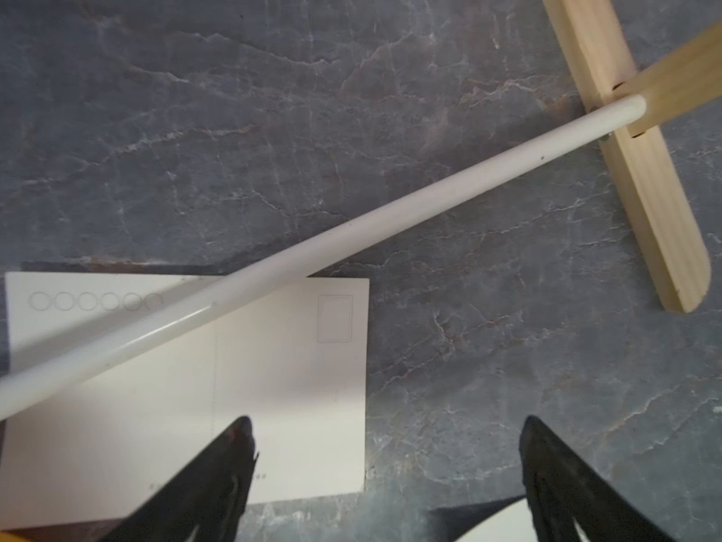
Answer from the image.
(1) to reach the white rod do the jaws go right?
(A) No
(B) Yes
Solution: (A) No
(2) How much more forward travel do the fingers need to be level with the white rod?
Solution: 14 millimeters
